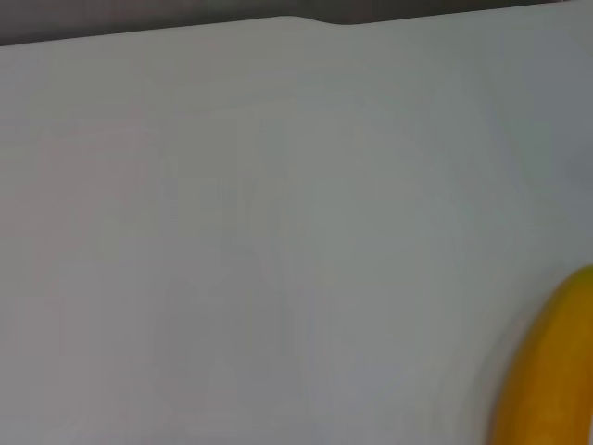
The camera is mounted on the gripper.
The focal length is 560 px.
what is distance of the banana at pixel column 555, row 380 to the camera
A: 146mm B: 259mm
B
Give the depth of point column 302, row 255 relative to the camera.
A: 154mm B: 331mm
B
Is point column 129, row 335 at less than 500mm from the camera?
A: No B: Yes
B
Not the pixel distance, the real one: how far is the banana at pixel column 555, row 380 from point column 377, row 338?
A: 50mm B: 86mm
B
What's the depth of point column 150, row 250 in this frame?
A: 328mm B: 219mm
A
